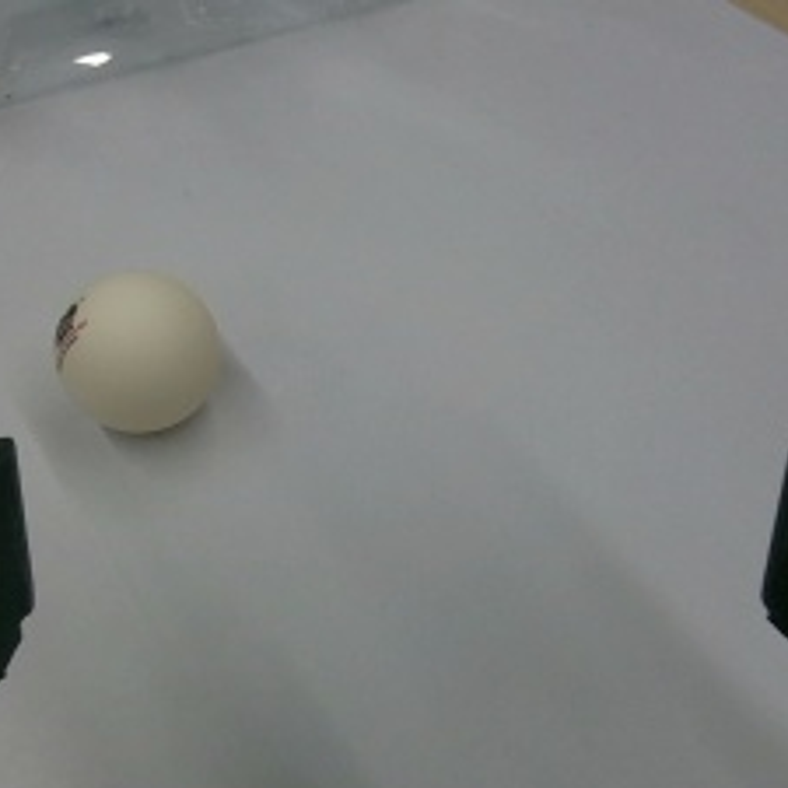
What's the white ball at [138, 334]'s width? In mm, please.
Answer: 36
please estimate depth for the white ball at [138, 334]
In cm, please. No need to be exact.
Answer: 17
